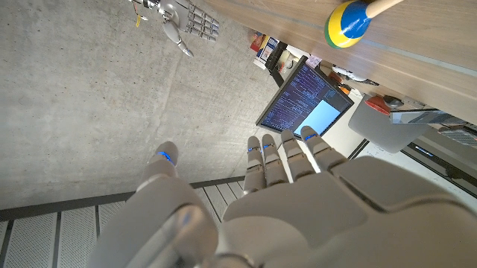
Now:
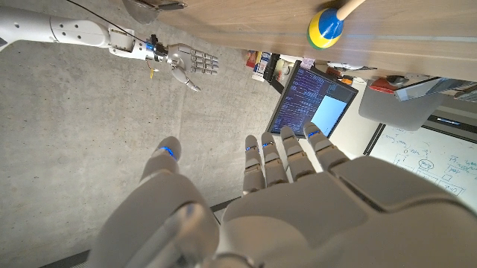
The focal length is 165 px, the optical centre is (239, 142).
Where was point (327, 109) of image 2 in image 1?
[320, 114]
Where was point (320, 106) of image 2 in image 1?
[315, 109]
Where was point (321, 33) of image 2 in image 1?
[342, 28]
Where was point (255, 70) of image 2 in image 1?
[258, 55]
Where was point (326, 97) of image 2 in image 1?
[322, 101]
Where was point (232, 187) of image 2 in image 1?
[212, 168]
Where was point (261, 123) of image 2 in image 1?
[254, 112]
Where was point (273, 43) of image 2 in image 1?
[283, 29]
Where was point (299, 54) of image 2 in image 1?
[308, 50]
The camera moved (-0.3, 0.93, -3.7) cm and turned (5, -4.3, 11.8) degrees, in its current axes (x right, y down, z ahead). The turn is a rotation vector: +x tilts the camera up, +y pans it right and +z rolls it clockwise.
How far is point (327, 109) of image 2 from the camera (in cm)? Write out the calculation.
Match in image 1: (320, 114)
Lens distortion: small
Without the rotation = (320, 114) rotated by (-5, 4.3, -11.8) degrees = (328, 110)
Parallax in x = 328 - 327 = 1 px, too small to triangulate
Depth by eye ≈ 107.5 cm
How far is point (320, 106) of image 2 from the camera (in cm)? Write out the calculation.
Match in image 1: (315, 109)
Lens distortion: small
Without the rotation = (315, 109) rotated by (-5, 4.3, -11.8) degrees = (322, 106)
Parallax in x = 322 - 320 = 2 px, too small to triangulate
Depth by eye ≈ 102.2 cm
